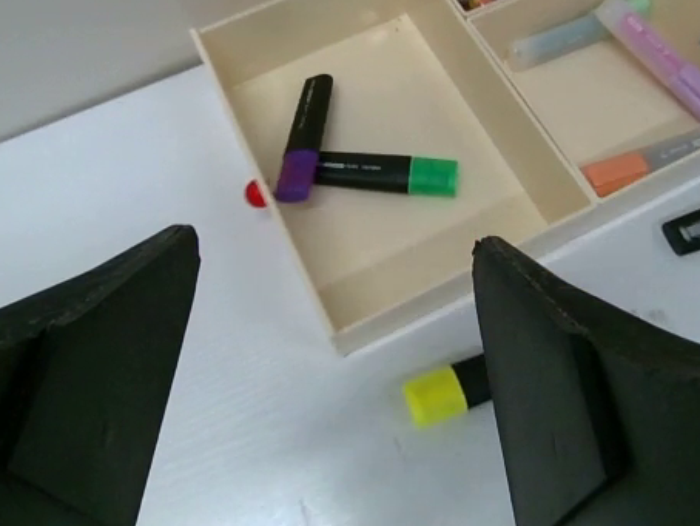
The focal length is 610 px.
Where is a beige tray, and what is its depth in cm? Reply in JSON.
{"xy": [372, 320], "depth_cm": 32.3}
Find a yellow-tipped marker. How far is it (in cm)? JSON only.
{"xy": [449, 386], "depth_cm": 35.2}
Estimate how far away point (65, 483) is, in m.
0.085
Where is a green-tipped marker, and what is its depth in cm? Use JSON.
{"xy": [380, 173], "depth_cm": 41.0}
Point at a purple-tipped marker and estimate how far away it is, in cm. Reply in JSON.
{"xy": [302, 138], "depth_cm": 41.8}
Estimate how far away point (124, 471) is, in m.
0.107
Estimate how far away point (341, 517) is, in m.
0.340
